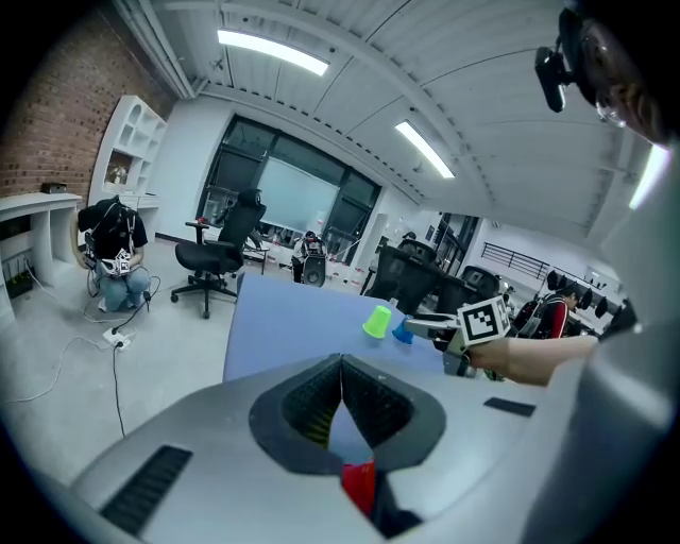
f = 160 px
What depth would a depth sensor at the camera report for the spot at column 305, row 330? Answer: approx. 0.36m
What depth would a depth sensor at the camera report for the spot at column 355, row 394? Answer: approx. 0.09m
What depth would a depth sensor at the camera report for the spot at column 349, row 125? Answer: approx. 2.20m
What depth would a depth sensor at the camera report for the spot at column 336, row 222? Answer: approx. 3.63m
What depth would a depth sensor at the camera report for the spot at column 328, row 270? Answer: approx. 3.45m
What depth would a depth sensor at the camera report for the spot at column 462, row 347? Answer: approx. 0.22m
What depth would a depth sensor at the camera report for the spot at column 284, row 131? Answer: approx. 2.46m
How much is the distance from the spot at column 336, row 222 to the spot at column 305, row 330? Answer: approx. 3.53m
